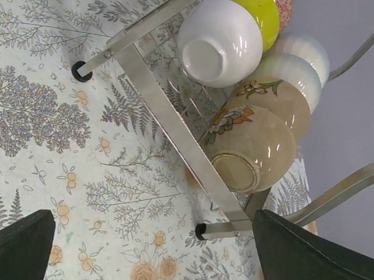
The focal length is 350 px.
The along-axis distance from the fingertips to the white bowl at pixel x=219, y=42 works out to twenty-eight centimetres.
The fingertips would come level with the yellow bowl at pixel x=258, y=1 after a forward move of thirty-six centimetres.
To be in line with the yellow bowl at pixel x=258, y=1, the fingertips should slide thirteen centimetres to the right.
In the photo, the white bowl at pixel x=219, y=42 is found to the right of the gripper.
